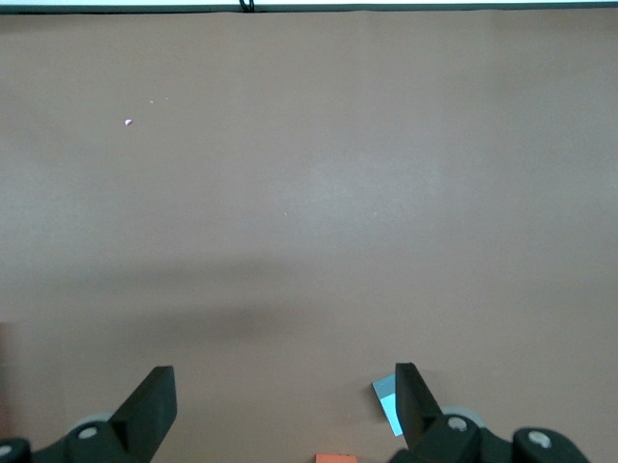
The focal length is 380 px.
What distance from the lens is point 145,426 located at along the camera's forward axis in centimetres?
12.1

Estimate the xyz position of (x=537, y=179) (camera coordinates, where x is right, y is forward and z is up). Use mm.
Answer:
(354, 580, 83)

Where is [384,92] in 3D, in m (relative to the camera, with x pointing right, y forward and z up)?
(0.112, 0.568, 0.215)

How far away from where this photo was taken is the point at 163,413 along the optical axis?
13.7cm

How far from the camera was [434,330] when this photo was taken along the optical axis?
0.58 metres

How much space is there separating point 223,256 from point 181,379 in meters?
0.20

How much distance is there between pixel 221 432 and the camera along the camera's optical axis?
57.1 cm

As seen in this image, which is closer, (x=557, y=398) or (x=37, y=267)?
(x=37, y=267)

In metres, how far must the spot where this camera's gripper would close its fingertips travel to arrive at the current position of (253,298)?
0.41

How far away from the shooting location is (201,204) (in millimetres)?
561

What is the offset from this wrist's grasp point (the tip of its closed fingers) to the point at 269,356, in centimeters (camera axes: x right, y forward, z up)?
(-5.2, 40.7, -12.9)

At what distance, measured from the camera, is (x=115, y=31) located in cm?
55.2

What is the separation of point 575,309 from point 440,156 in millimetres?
325

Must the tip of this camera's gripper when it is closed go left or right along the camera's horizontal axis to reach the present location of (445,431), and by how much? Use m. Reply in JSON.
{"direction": "right", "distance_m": 0.048}

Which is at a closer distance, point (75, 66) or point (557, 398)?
point (75, 66)

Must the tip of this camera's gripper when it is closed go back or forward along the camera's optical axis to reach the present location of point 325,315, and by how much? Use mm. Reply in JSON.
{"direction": "forward", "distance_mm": 409}

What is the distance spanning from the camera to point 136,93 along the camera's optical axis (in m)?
0.56

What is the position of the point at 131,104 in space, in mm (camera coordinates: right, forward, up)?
(-268, 555, 192)

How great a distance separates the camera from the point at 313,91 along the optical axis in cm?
56.4

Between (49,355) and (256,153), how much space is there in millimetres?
435

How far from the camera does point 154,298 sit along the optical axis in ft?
1.84

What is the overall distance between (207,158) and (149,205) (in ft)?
0.37

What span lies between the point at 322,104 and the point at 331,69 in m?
0.06

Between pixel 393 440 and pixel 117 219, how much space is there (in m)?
0.54
